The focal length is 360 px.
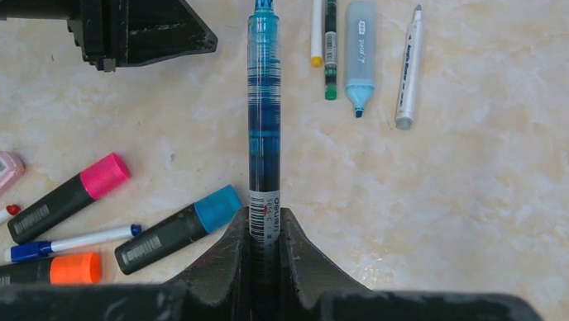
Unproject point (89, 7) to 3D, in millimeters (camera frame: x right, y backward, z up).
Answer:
(-105, -190, 82)

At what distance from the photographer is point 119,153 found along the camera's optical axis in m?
0.302

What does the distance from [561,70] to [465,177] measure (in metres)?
0.122

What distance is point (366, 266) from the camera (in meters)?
0.268

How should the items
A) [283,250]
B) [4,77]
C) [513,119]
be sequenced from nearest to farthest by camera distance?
[283,250]
[513,119]
[4,77]

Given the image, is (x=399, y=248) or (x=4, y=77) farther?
(x=4, y=77)

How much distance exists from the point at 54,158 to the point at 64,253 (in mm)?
84

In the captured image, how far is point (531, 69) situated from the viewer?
29.4 cm

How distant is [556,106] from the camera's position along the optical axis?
0.286 metres

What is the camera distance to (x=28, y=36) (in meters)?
0.336

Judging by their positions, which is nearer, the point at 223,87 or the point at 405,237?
the point at 405,237

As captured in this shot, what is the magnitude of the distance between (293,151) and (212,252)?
202 mm

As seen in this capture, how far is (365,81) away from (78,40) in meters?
0.204

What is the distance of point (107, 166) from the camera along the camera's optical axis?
28.2 centimetres

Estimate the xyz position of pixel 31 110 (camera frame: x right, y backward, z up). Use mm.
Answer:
(-229, -317, 45)

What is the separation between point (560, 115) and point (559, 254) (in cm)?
10.8

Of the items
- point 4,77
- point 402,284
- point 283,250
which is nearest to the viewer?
point 283,250

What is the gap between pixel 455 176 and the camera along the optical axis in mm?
279

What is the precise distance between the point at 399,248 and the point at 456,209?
53 mm

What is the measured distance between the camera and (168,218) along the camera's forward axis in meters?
0.275

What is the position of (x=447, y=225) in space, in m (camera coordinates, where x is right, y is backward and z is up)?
(0.124, -0.271, -0.049)

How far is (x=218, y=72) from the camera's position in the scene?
1.027 feet

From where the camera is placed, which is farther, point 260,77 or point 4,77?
point 4,77
